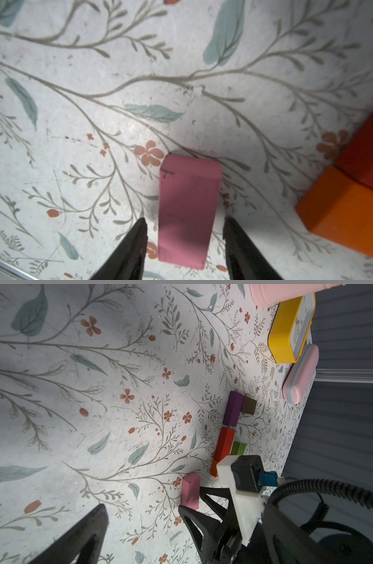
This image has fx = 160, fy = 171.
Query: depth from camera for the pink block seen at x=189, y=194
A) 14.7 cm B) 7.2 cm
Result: B
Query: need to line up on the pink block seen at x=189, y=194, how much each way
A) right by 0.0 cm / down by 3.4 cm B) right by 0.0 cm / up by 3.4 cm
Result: B
